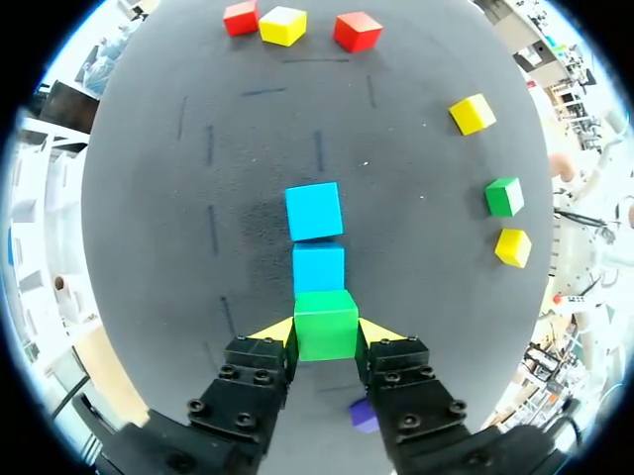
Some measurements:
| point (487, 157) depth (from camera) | 0.155m |
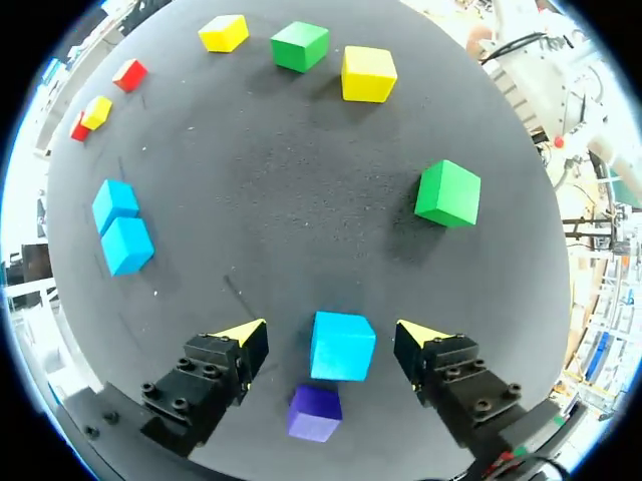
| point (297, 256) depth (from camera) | 0.121m |
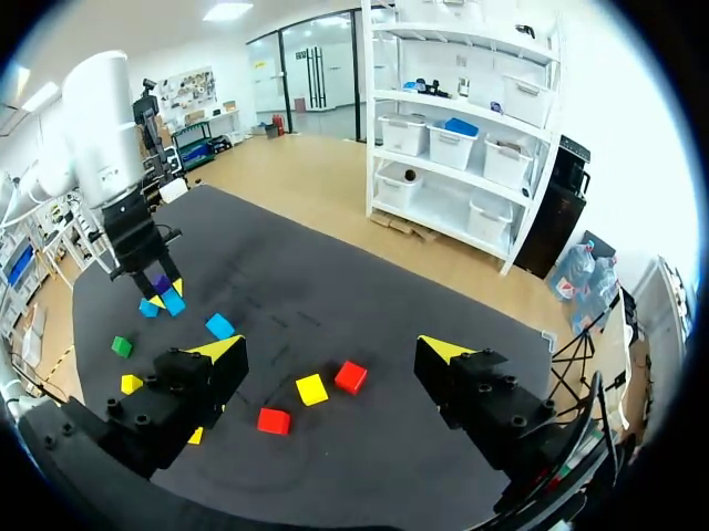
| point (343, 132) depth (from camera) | 3.210m |
